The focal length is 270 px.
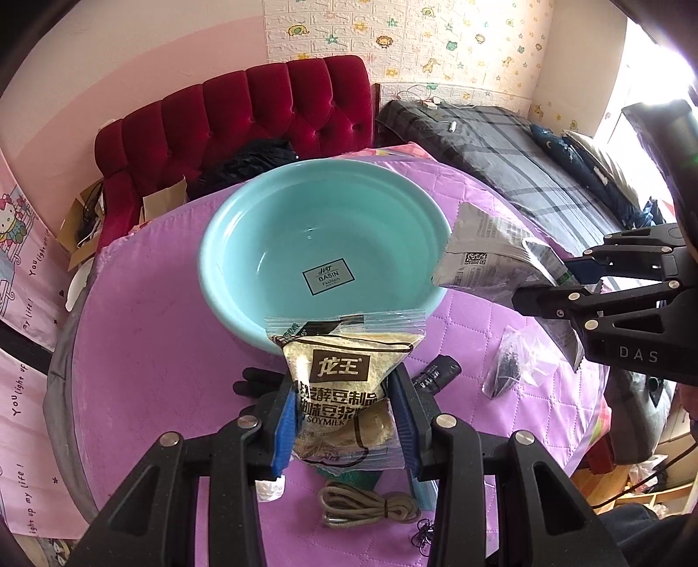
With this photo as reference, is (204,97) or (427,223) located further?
(204,97)

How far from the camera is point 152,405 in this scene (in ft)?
0.828

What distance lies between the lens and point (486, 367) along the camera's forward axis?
0.285 meters

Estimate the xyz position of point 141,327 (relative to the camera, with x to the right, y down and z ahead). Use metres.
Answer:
(-0.289, 0.036, 0.301)

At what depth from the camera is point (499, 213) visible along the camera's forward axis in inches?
16.02

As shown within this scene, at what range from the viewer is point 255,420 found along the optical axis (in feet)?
0.256

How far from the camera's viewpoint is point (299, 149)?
101.5 cm

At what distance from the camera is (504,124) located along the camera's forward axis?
46.07 inches

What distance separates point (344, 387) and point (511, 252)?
11.6cm

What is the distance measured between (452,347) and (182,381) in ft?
1.084

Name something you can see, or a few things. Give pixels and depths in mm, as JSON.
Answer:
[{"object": "teal basin", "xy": [279, 244], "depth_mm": 360}, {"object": "purple quilted table", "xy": [144, 349], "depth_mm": 286}]

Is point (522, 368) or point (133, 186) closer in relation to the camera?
point (522, 368)

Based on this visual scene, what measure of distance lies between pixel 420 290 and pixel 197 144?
3.490 feet

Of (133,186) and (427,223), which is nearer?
(427,223)

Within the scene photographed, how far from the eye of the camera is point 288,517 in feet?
0.685

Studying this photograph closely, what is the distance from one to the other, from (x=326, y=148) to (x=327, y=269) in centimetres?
96.9

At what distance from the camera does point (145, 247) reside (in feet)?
1.215

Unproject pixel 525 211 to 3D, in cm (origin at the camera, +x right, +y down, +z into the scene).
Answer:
(63.7, -31.8, 74.8)
